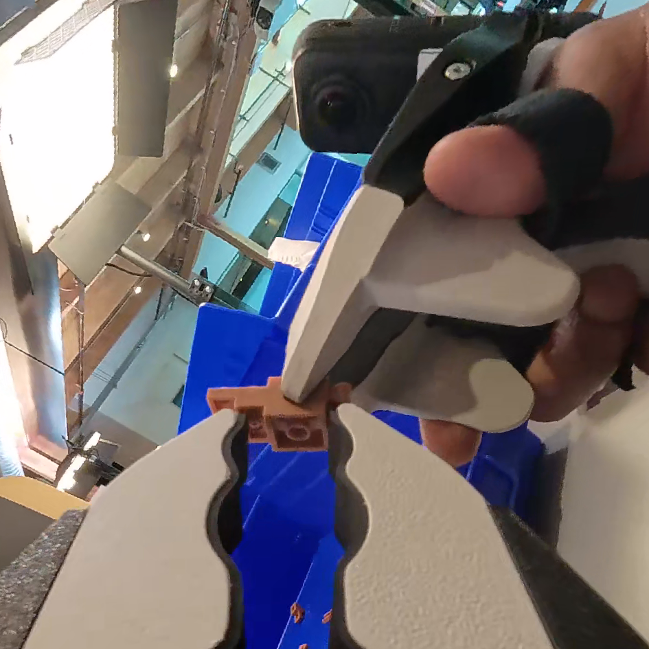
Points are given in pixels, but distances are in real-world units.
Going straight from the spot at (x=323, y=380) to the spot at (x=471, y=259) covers 2 in.
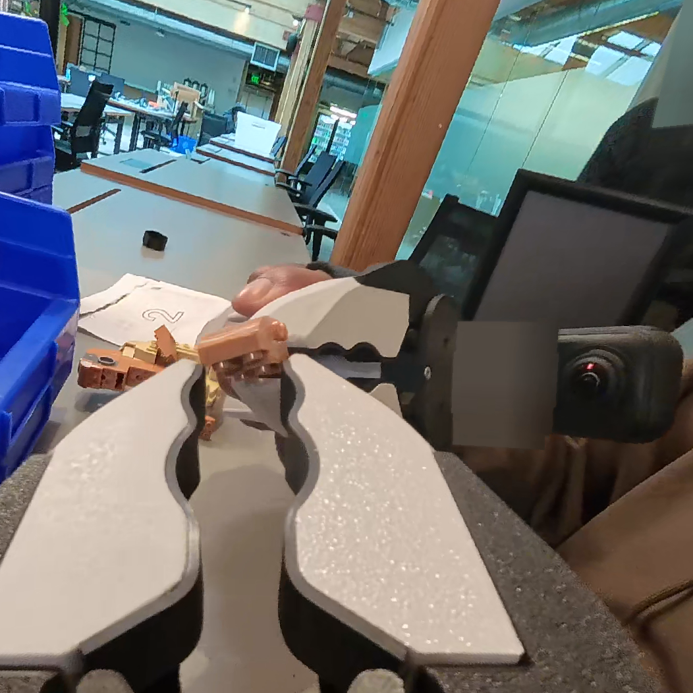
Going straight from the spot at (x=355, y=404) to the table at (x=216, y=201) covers 71 in.
